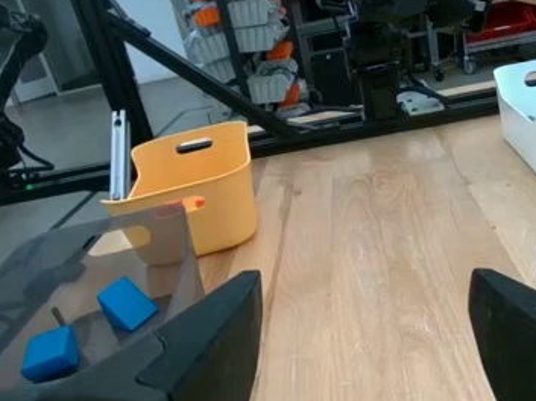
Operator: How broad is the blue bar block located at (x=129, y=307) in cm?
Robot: 4.0 cm
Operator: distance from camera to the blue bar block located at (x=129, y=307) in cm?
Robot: 37.8 cm
